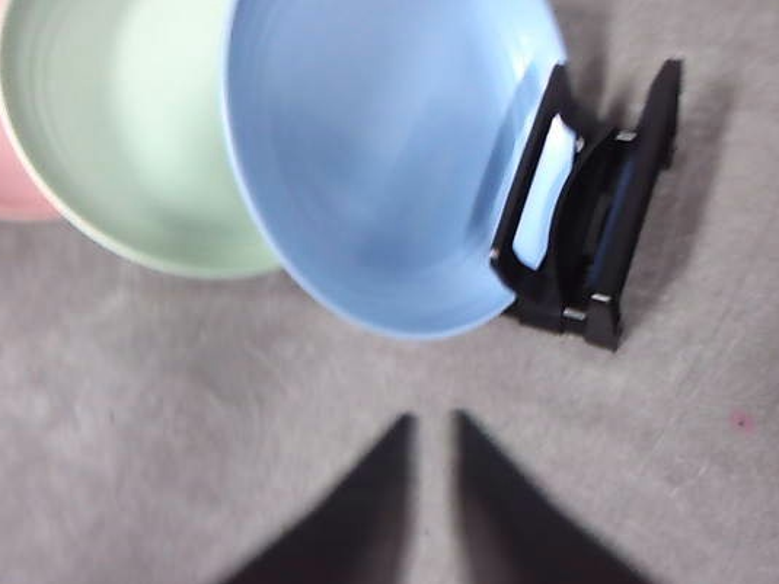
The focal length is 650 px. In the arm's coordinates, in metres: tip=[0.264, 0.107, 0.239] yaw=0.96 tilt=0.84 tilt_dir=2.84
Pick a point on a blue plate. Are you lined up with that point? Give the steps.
Blue plate: at (376, 133)
Spot straight below the gripper: (575, 517)
Offset right in the image ≈ -0.067 m
Offset up in the image ≈ 0.164 m
Image right, in the arm's axes = (cos(yaw), sin(yaw)) = (cos(0.96), sin(0.96)) = (0.574, 0.819)
Image up, in the arm's axes = (-sin(yaw), cos(yaw)) = (-0.819, 0.574)
Move = offset right × image right + offset up × image up = -0.067 × (0.574, 0.819) + 0.164 × (-0.819, 0.574) = (-0.173, 0.039) m
New position = tip + move = (0.264, 0.107) + (-0.173, 0.039) = (0.091, 0.146) m
Length of the move = √((-0.173)² + 0.039²) = 0.177 m
Lined up (within 0.02 m)? 0.177 ≥ 0.02, so no
